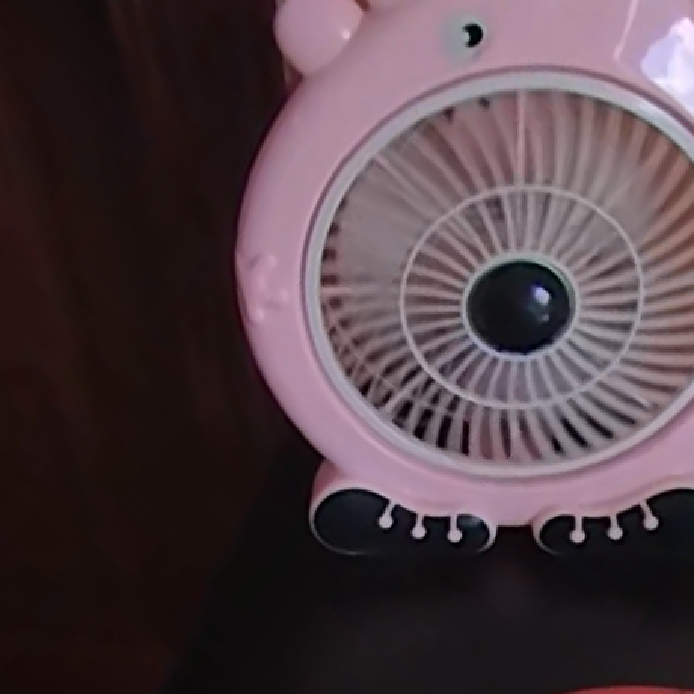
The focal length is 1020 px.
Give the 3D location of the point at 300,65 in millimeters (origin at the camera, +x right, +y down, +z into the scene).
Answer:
(-19, -114, 424)

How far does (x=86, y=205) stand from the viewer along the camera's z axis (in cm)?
78.0

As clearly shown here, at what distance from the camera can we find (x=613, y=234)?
0.424 meters

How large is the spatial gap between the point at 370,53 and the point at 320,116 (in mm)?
32

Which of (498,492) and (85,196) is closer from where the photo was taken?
(498,492)

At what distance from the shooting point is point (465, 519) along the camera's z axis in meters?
0.489

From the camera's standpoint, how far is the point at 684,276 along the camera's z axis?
1.416ft

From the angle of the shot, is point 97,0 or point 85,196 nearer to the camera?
point 97,0

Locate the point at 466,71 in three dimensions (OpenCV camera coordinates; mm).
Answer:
(46, -106, 403)

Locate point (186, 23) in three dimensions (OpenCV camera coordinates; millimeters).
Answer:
(-83, -167, 540)

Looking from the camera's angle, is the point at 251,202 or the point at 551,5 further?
the point at 251,202

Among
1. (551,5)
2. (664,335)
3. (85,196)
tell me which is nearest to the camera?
(551,5)

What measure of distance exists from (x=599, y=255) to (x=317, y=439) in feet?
0.514

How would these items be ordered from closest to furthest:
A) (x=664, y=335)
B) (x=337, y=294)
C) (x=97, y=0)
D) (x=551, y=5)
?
(x=551, y=5)
(x=664, y=335)
(x=337, y=294)
(x=97, y=0)

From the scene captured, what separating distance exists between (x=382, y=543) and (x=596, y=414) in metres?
0.119

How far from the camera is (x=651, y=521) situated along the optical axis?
47.7cm

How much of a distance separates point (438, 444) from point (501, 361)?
59 mm

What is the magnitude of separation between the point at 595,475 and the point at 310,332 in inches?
5.93

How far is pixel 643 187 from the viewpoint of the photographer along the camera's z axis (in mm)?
418

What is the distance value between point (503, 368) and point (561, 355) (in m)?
0.026

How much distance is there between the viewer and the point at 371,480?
49.5 cm

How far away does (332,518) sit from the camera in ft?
1.608

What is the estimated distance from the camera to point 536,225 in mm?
422
